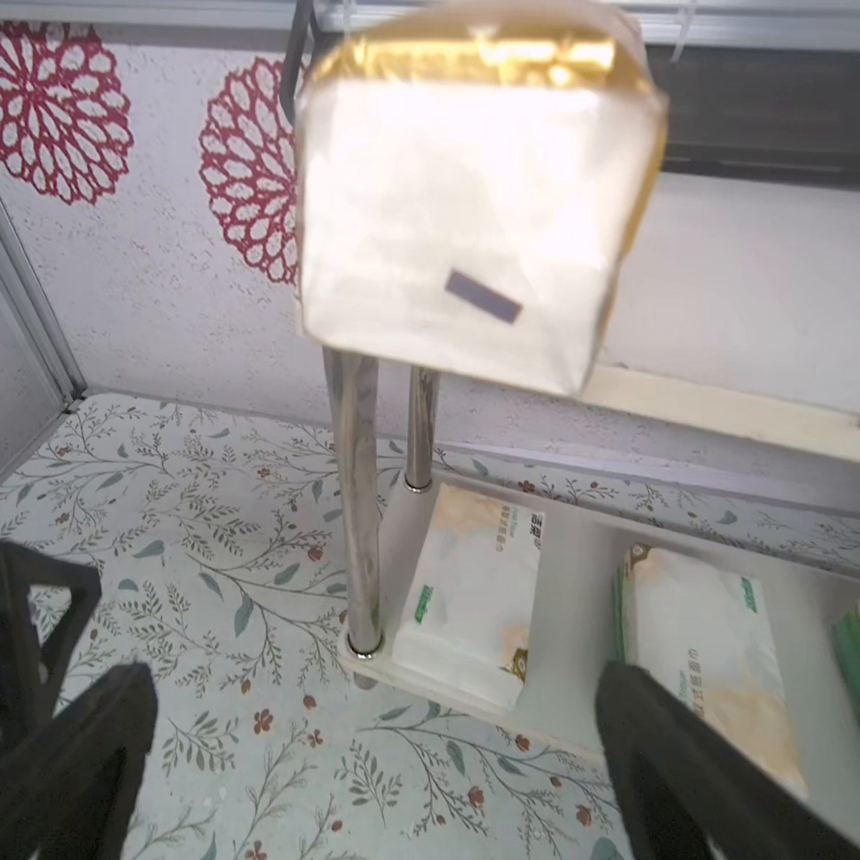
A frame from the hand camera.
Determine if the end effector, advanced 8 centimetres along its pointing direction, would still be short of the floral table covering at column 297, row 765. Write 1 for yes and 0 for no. 1
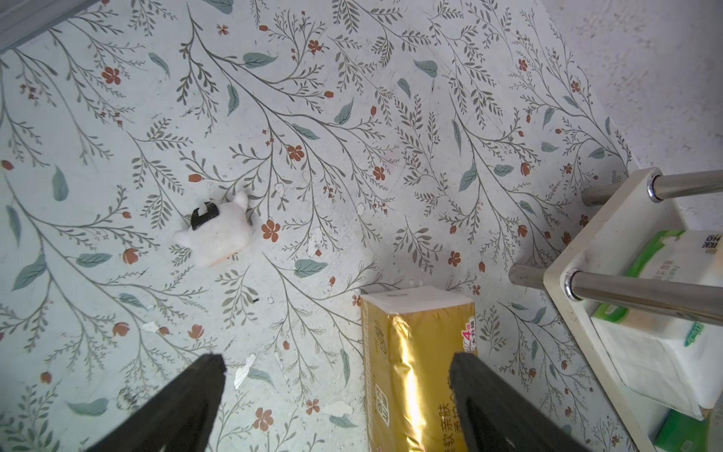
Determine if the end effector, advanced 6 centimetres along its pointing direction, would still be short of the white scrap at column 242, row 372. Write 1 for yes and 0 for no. 1
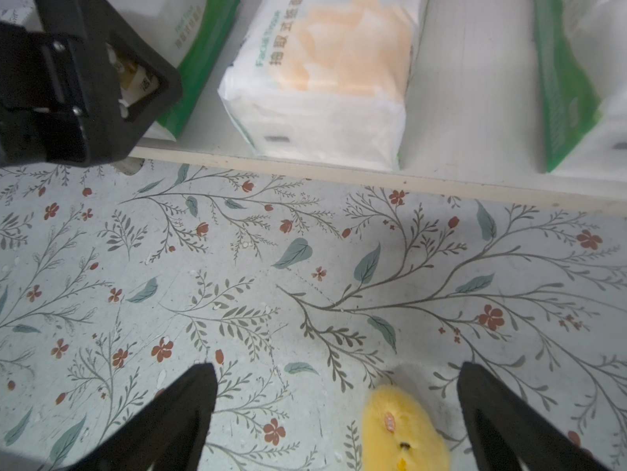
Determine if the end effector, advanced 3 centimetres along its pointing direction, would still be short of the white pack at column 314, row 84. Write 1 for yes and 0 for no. 1
